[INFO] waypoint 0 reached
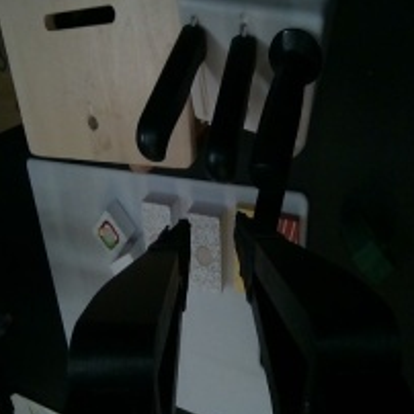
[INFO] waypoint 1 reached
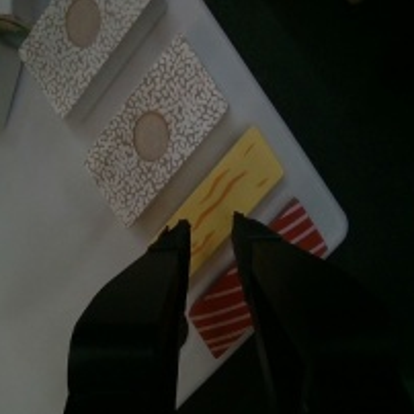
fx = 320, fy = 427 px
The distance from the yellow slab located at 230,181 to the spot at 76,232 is 97mm.
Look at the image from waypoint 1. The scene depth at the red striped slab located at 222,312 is 176mm.
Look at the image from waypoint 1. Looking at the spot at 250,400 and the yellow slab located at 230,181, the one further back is the spot at 250,400.
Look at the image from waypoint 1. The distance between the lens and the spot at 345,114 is 174mm.
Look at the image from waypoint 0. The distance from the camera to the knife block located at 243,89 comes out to 135mm.
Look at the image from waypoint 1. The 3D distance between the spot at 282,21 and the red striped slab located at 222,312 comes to 123mm.
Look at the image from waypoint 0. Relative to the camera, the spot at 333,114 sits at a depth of 270mm.
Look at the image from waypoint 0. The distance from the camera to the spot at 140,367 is 71mm.
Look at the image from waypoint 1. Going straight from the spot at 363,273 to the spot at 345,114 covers 67mm.
